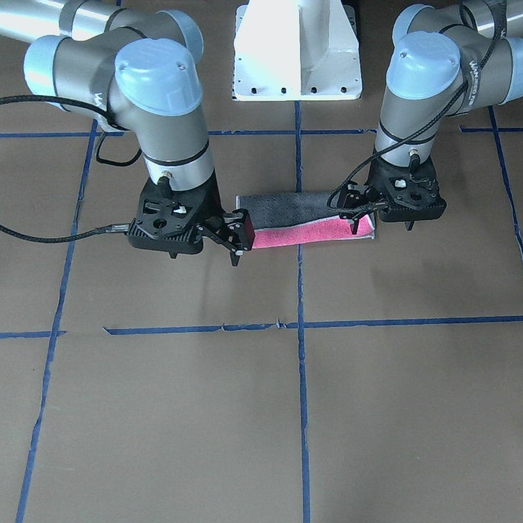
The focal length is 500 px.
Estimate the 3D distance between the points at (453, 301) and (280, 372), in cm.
31.7
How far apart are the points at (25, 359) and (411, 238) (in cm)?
66.8
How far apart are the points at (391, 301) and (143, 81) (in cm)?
52.7
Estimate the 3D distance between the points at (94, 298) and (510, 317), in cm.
70.1
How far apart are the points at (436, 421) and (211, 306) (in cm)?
40.9
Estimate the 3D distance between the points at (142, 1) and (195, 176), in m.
0.785
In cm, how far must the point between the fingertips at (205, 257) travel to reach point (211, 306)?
12.6
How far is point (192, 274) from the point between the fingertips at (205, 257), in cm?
13.2
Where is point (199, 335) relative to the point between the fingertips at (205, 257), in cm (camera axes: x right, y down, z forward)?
-2.9, 12.7, 7.0
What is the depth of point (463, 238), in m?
0.917
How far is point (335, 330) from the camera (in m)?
0.831
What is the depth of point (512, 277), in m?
0.886
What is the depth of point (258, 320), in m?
0.830
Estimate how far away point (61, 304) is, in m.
0.830
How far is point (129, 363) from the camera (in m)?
0.797
